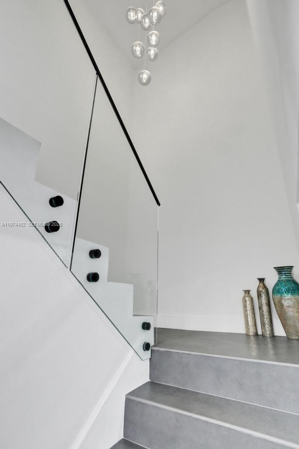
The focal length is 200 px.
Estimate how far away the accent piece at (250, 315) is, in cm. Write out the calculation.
Edges: (246, 289), (252, 336)
Actual size ≈ 41.8 cm
Size in pixels = √((252 - 246)² + (336 - 289)²) = 47 px
Depth = focal length · actual size / size in pixels = 200 · 41.8 / 47 = 177.9 cm
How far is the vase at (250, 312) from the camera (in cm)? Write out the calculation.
Edges: (245, 289), (252, 336)
Actual size ≈ 41.8 cm
Size in pixels = √((252 - 245)² + (336 - 289)²) = 48 px
Depth = focal length · actual size / size in pixels = 200 · 41.8 / 48 = 174.2 cm
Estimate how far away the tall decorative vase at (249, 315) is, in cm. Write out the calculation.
Edges: (246, 289), (252, 335)
Actual size ≈ 41.7 cm
Size in pixels = √((252 - 246)² + (335 - 289)²) = 46 px
Depth = focal length · actual size / size in pixels = 200 · 41.7 / 46 = 181.3 cm
